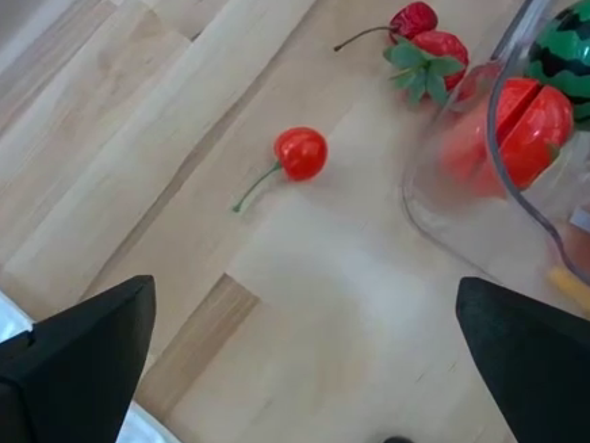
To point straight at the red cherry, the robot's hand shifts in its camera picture up.
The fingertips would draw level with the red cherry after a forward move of 11.0 cm.
